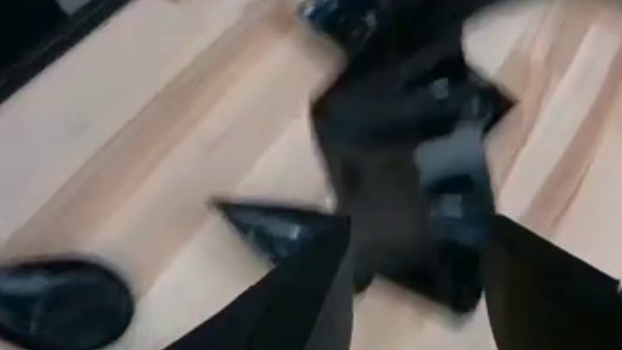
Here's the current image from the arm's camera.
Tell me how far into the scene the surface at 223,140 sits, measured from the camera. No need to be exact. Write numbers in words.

thirty-five centimetres

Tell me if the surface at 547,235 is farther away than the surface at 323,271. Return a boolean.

true

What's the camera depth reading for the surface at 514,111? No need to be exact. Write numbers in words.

thirty-seven centimetres

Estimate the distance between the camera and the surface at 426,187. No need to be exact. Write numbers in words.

fourteen centimetres

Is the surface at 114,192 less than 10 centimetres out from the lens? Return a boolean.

false

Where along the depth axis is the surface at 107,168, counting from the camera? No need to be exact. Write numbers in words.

thirty-three centimetres

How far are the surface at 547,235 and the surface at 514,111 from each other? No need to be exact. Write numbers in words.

nine centimetres

